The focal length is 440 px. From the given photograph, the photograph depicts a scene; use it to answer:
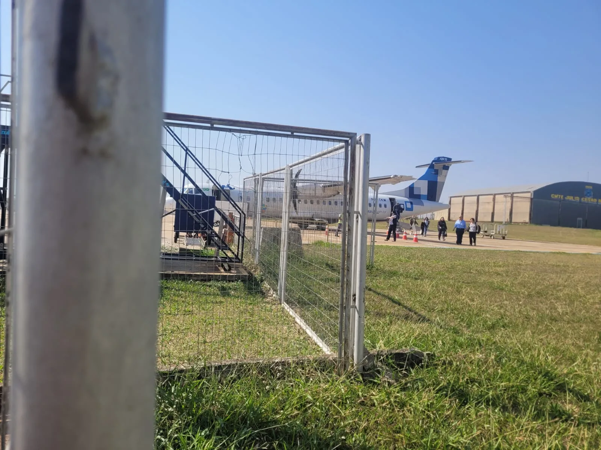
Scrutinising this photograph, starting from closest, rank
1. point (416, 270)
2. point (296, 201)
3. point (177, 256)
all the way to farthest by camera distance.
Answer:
point (296, 201) → point (177, 256) → point (416, 270)

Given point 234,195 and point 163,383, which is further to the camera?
point 234,195

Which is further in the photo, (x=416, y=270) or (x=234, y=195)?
(x=234, y=195)

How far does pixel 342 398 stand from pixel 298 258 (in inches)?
85.9

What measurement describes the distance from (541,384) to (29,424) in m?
4.00

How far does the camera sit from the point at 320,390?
129 inches

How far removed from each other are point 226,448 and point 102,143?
7.54ft

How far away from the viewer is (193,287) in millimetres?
6734

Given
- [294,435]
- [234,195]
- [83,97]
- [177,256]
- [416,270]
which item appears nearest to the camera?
[83,97]

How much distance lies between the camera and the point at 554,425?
3.09 metres

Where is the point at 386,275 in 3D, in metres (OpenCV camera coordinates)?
(1.86, 1.09, 9.42)

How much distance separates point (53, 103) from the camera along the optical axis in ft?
2.09

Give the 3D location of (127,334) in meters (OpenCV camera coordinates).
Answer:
(-0.26, 0.17, 0.67)

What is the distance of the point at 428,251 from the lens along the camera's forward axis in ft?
53.3

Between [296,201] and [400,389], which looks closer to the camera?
[400,389]

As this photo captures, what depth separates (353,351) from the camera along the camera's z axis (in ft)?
12.2

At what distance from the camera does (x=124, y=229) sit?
654 mm

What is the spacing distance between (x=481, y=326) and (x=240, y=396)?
365 cm

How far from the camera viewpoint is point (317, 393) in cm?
324

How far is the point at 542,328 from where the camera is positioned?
5566mm

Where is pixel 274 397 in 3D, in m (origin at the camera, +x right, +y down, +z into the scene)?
(-0.18, 1.21, 3.05)

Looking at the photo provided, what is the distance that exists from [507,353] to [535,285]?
18.4ft

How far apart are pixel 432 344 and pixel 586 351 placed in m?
1.76
